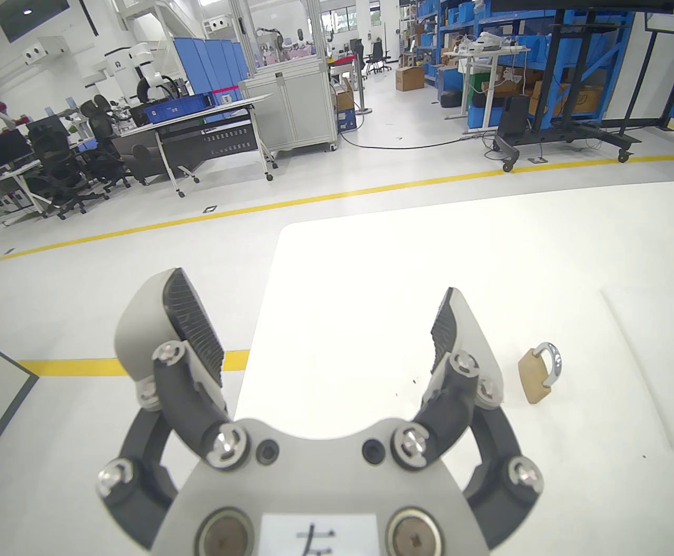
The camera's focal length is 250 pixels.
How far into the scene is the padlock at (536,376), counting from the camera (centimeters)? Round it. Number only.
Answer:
23
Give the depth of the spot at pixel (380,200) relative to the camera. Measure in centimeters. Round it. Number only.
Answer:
203
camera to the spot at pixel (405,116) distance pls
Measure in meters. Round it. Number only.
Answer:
3.72
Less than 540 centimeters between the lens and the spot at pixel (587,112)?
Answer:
yes
